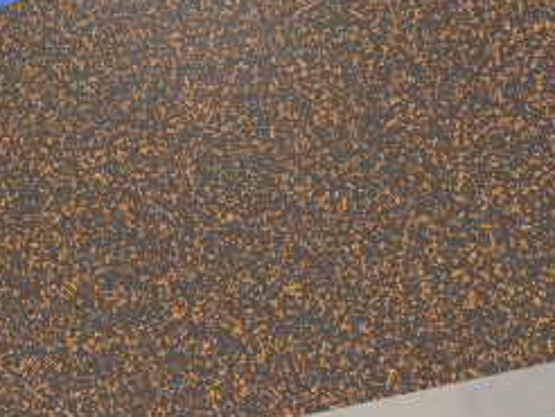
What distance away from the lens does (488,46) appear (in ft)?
0.93

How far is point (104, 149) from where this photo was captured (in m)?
0.31

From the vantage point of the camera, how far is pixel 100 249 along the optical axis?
31.0 cm

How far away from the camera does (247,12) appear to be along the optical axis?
1.003 feet
